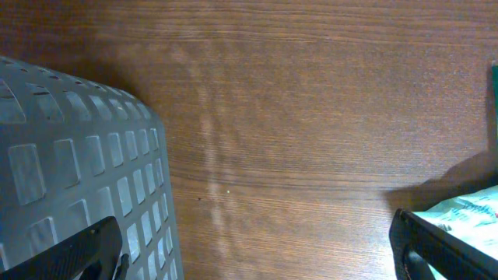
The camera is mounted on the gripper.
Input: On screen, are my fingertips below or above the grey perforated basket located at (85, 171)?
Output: Below
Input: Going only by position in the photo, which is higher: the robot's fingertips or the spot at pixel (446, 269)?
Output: The robot's fingertips
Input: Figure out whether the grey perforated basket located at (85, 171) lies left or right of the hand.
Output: Left
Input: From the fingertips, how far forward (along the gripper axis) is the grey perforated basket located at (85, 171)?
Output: ~5 centimeters
